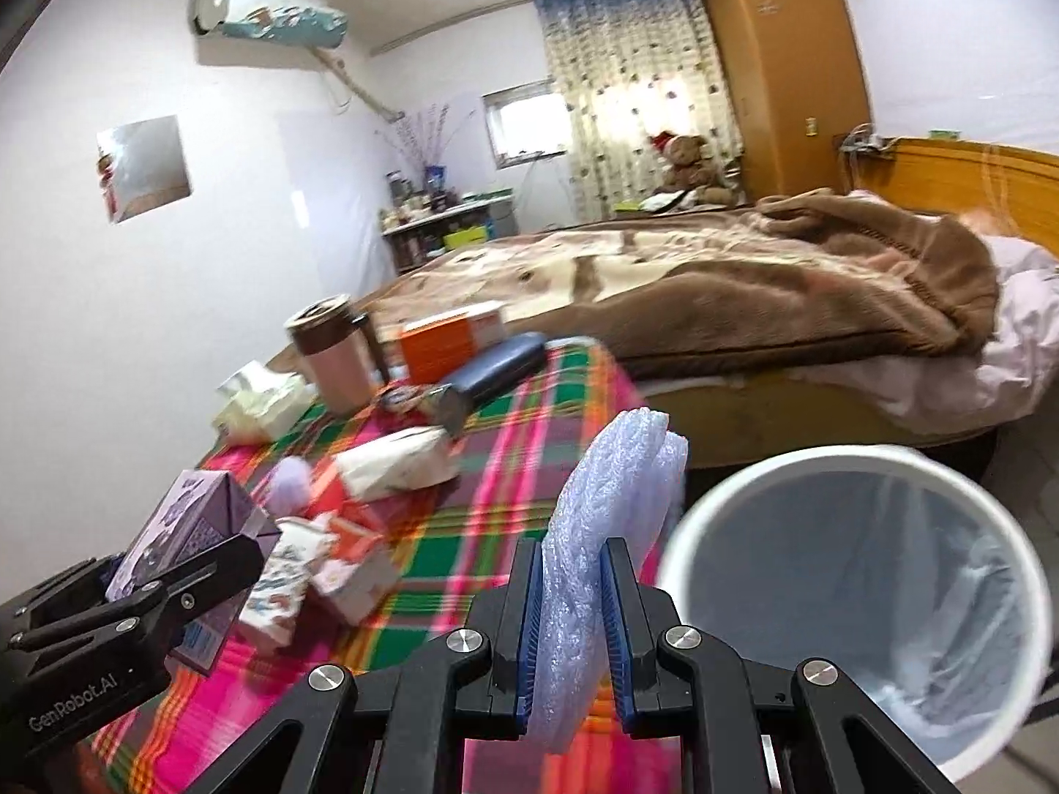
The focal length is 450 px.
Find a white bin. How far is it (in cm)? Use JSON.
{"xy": [869, 559], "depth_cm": 27.6}
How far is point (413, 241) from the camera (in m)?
2.442
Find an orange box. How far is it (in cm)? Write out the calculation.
Pixel: (438, 345)
Edge pixels: (403, 358), (504, 328)
Size in pixels = sqrt((504 - 403)^2 + (358 - 328)^2) = 105 px
Physical size: about 12.1 cm
Distance from the camera = focal length * physical size / size in pixels = 450 * 12.1 / 105 = 51.9 cm
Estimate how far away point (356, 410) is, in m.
0.510
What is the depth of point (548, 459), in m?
0.342
